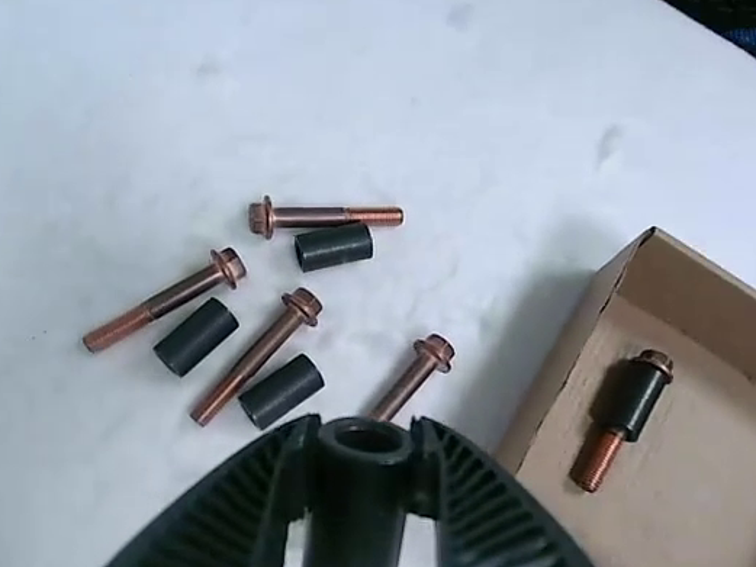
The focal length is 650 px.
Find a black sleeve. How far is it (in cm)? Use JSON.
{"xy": [354, 547], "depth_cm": 12.2}
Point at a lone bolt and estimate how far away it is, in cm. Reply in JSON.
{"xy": [414, 376], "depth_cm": 29.4}
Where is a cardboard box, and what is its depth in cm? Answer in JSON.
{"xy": [565, 370], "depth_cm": 27.2}
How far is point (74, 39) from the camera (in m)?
0.330
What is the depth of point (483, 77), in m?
0.371
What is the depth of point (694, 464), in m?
0.316
